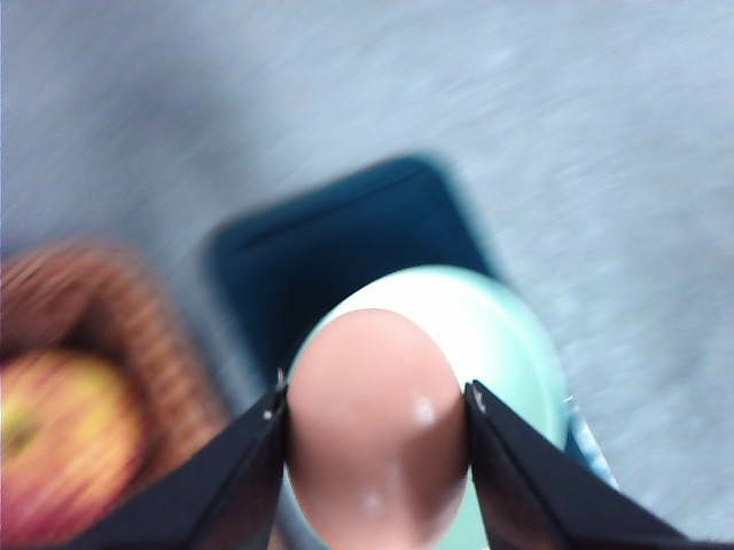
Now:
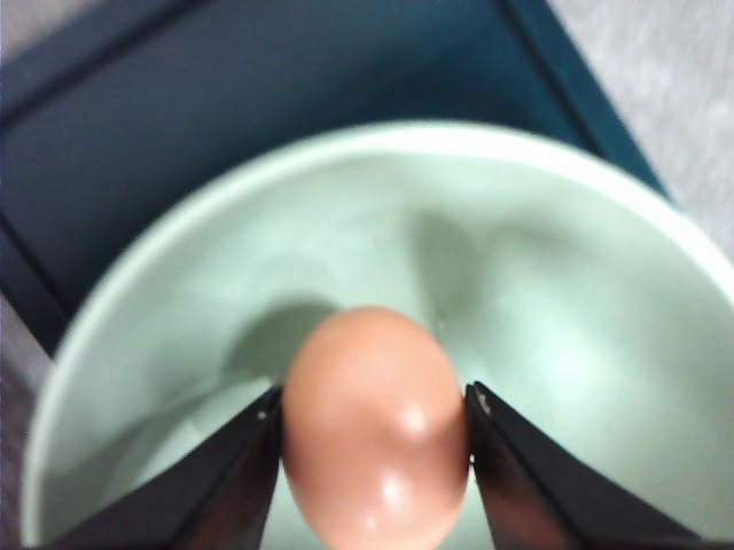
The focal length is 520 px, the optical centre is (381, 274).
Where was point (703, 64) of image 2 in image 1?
[536, 266]
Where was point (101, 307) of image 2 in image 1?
[336, 315]
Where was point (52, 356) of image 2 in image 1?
[245, 354]
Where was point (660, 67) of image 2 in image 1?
[518, 265]
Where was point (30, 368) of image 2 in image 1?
[230, 360]
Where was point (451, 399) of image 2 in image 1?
moved
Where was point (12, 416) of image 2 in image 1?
[215, 383]
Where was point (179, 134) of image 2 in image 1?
[320, 263]
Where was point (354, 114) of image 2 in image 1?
[394, 265]
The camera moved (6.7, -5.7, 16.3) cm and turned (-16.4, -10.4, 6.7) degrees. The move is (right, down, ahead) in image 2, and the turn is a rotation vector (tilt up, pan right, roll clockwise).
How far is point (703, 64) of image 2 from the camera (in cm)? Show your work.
Match in image 1: (536, 266)
Lens distortion: small
With the camera's turn undone = (536, 266) rotated by (16.4, 10.4, -6.7) degrees = (647, 78)
Parallax in x = 647 - 703 = -56 px
Pixels from centre = 647 - 381 = 266 px
Depth = (focal length × move right - pixels from centre × move ahead) / parallax = (520 × 6.7 - 266 × 16.3) / (-56) = (3484 - 4335.8) / (-56) = -851.8 / (-56) = 15.2 cm
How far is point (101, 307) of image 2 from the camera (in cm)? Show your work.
Match in image 1: (336, 315)
Lens distortion: small
With the camera's turn undone = (336, 315) rotated by (16.4, 10.4, -6.7) degrees = (427, 164)
Parallax in x = 427 - 101 = 326 px
Pixels from centre = 427 - 381 = 46 px
Depth = (focal length × move right - pixels from centre × move ahead) / parallax = (520 × 6.7 - 46 × 16.3) / 326 = (3484 - 749.8) / 326 = 2734.2 / 326 = 8.4 cm
